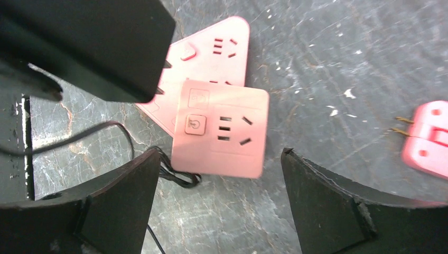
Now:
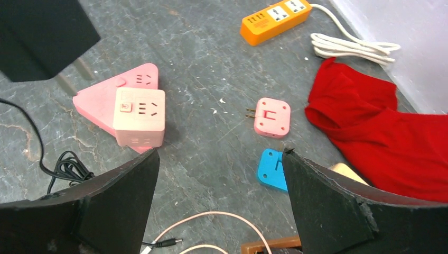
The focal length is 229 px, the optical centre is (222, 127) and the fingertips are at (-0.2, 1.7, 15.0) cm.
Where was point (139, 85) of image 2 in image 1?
[217, 60]
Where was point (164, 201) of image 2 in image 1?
[237, 246]
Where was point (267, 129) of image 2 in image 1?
[431, 164]
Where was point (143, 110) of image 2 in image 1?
[227, 133]
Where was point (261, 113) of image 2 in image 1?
[426, 132]
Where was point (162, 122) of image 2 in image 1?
[259, 158]
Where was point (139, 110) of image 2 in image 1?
[219, 132]
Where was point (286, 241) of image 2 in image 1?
out of view
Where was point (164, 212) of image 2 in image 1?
out of view
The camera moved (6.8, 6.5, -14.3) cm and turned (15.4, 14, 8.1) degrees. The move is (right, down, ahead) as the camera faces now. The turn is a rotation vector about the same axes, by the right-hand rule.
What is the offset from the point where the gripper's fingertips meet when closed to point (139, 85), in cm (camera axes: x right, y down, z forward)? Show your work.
Match in image 1: (217, 60)
Lens distortion: small
With the camera's turn undone = (217, 60) rotated by (-15.4, -14, -8.1) degrees = (156, 127)
Parallax in y = 127 − 85 = 42 px
Pixels from centre = 127 − 127 = 0 px
Depth = (focal length × move down − pixels from centre × move ahead) / parallax = (229 × 6.5 − 0 × (-14.3)) / 42 = (1488.5 − 0) / 42 = 1488.5 / 42 = 35.4 cm
Right of the camera = (x − centre x) × depth / focal length = (139 − 222) × 35.4 / 229 = -12.8 cm
Down from the camera = (y − centre y) × depth / focal length = (85 − 127) × 35.4 / 229 = -6.5 cm
Offset = (right, down, depth) − fingertips = (-12.8, -6.5, 35.4) − (-0.2, 1.7, 15.0) = (-12.6, -8.2, 20.4) cm
Between the fingers? no
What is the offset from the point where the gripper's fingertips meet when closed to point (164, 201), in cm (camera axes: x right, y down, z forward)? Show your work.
Match in image 1: (237, 246)
Lens distortion: small
With the camera's turn undone = (237, 246) rotated by (-15.4, -14, -8.1) degrees = (203, 340)
Parallax in y = 340 − 201 = 139 px
Pixels from centre = 340 − 127 = 213 px
Depth = (focal length × move down − pixels from centre × move ahead) / parallax = (229 × 6.5 − 213 × (-14.3)) / 139 = (1488.5 − (-3045.9)) / 139 = 4534.4 / 139 = 32.6 cm
Right of the camera = (x − centre x) × depth / focal length = (164 − 222) × 32.6 / 229 = -8.3 cm
Down from the camera = (y − centre y) × depth / focal length = (201 − 127) × 32.6 / 229 = 10.5 cm
Offset = (right, down, depth) − fingertips = (-8.3, 10.5, 32.6) − (-0.2, 1.7, 15.0) = (-8.1, 8.8, 17.6) cm
Between the fingers? no
